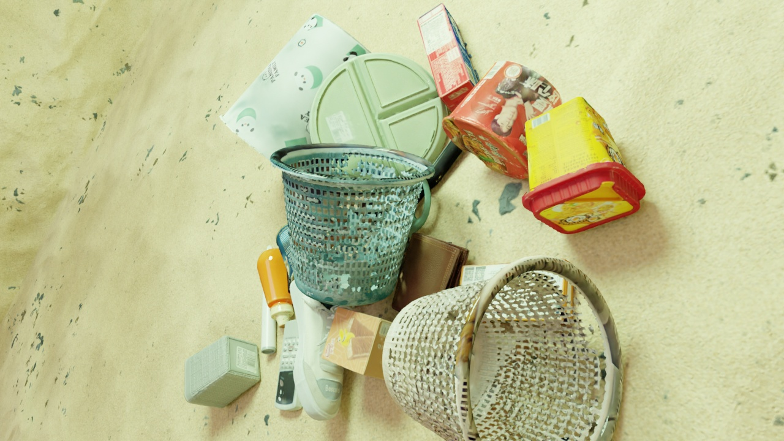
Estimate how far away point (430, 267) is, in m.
0.79
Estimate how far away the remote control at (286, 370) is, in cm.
95.0
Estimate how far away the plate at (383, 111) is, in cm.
90.8
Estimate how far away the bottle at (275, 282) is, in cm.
103.1
